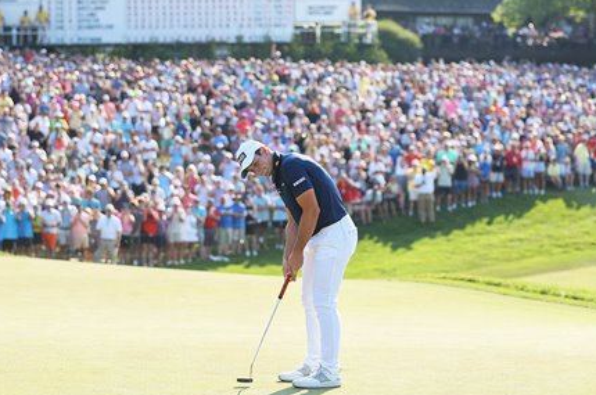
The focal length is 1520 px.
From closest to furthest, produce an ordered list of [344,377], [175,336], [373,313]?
[344,377] → [175,336] → [373,313]

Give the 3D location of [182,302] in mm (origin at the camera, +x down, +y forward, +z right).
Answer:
(1256, 18104, -1380)

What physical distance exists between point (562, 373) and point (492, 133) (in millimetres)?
30111

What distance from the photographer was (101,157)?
35.9m

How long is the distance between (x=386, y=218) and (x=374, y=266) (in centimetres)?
397

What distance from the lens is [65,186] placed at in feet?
104

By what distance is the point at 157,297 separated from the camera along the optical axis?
1870cm

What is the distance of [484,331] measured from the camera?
15.7 meters

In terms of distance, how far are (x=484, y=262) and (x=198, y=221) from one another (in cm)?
680

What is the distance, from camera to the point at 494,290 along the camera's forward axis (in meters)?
23.1

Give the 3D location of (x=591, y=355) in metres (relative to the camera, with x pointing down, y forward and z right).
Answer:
(1.35, 13.01, 2.49)

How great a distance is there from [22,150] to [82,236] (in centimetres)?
424

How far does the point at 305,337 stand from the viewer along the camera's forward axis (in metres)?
14.6

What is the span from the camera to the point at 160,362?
12.3 metres

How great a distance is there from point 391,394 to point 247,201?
80.6ft

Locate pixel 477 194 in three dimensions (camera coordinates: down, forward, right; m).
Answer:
(-0.07, 40.77, 4.79)

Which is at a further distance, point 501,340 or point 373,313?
point 373,313

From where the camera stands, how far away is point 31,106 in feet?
123

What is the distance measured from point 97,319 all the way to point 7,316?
3.05 feet

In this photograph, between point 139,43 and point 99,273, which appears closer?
point 99,273

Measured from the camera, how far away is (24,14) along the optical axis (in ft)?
166

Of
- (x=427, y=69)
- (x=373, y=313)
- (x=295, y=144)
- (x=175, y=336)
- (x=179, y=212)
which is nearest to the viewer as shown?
(x=175, y=336)
